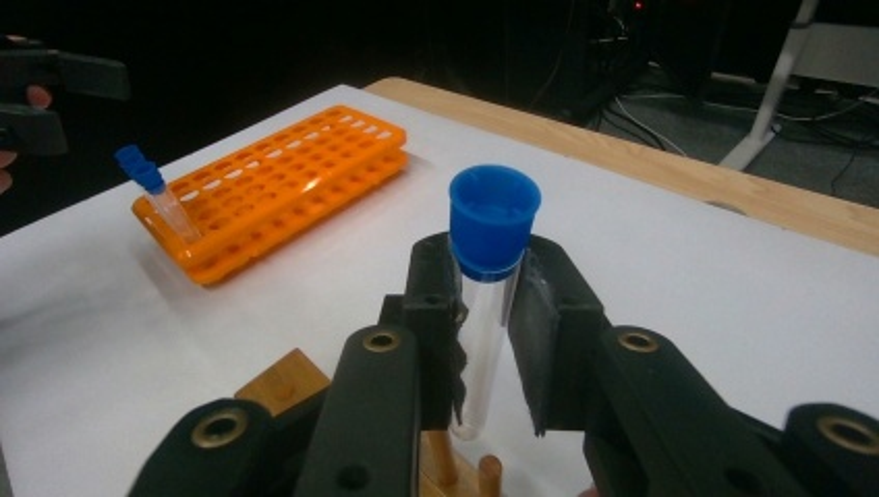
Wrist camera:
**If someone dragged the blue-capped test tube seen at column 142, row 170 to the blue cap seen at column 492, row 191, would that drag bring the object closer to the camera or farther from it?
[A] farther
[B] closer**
B

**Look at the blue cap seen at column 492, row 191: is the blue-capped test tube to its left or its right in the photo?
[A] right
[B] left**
B

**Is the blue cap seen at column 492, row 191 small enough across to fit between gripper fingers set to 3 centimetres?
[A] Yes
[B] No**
A

